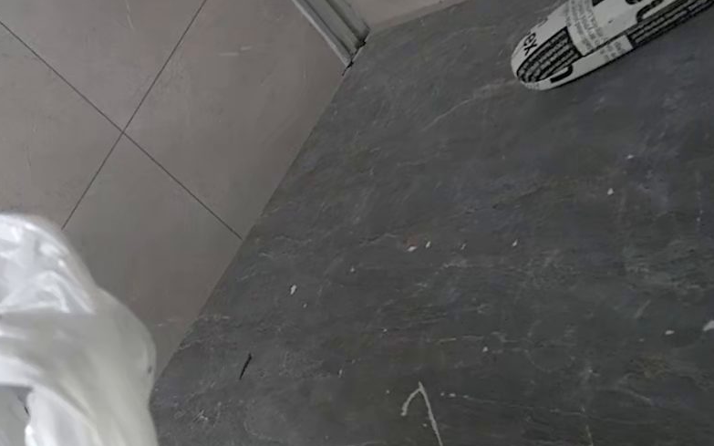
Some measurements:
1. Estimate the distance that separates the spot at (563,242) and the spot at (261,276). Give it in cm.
30.7 centimeters.
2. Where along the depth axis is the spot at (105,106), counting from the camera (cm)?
70.4 centimeters.
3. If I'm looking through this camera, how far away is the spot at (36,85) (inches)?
25.7 inches.
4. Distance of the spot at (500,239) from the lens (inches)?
19.6 inches.
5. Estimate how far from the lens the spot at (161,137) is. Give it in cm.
75.1 centimeters.
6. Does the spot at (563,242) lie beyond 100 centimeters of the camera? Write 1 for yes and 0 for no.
0
